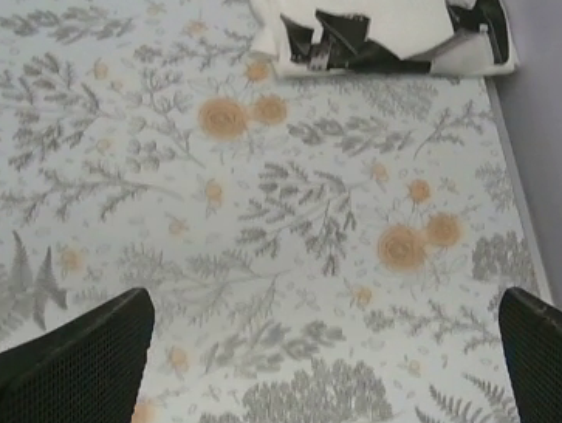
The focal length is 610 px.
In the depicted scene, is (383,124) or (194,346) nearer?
(194,346)

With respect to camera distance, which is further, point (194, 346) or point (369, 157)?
point (369, 157)

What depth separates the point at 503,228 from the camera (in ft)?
1.65

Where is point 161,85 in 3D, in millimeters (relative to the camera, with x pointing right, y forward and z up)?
(-98, 516, 104)

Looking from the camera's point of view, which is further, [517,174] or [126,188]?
[517,174]

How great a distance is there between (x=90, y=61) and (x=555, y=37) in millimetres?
388

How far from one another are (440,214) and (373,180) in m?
0.06

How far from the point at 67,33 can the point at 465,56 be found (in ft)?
1.13

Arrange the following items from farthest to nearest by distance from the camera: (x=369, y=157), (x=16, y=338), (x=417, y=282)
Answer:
(x=369, y=157) → (x=417, y=282) → (x=16, y=338)

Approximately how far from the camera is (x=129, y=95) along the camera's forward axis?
50.9cm

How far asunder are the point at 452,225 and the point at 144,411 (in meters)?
0.28

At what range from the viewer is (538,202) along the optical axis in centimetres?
51.9

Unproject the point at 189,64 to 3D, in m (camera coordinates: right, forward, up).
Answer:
(-0.077, 0.526, 0.125)

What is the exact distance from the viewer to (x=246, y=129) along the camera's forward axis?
51.0 centimetres

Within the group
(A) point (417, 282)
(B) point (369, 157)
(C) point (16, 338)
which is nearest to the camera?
(C) point (16, 338)

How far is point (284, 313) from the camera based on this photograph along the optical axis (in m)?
0.46

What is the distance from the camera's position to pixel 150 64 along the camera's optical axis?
522 millimetres

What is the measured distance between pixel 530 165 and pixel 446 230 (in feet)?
0.36

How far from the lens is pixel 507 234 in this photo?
1.643 feet

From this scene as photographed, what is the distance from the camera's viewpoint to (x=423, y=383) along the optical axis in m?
0.45

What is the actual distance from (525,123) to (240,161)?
26.4 centimetres

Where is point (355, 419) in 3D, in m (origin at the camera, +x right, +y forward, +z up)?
(0.054, 0.435, -0.150)

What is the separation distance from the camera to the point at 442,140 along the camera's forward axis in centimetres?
52.7
